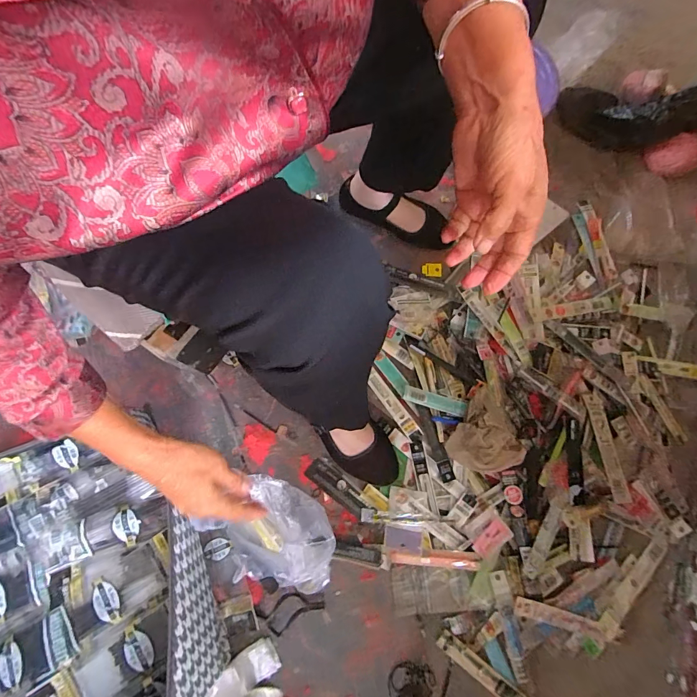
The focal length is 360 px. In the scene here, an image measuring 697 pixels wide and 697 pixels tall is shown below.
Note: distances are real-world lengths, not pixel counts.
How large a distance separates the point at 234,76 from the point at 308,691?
28.50 inches

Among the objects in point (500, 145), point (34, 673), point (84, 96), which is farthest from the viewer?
point (34, 673)

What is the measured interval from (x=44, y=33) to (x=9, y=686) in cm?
69.0

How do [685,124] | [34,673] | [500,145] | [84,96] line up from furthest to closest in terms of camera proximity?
[685,124] → [34,673] → [500,145] → [84,96]

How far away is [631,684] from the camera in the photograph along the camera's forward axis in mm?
598

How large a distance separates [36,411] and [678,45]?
1.638 metres

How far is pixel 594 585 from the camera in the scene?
22.85 inches

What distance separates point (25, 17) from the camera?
0.109 meters

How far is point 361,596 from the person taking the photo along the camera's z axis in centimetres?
55.5

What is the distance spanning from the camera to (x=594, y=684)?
63.4 centimetres

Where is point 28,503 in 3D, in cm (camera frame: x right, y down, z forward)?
(-44.2, 21.4, 49.4)

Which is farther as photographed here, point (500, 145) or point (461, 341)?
point (461, 341)

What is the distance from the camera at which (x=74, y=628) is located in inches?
18.07

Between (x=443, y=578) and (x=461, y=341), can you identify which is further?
(x=461, y=341)

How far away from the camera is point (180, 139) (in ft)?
0.545

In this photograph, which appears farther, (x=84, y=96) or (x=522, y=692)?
(x=522, y=692)

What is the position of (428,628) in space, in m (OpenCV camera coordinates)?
(0.124, 0.433, 0.553)

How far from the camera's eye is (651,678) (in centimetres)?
58.0

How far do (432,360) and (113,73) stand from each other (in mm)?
575

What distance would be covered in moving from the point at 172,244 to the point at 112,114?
0.080 m

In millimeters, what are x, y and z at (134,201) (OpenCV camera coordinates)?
(-98, -67, 164)

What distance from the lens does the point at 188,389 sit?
2.077 ft

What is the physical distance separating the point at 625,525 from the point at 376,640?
45.1cm
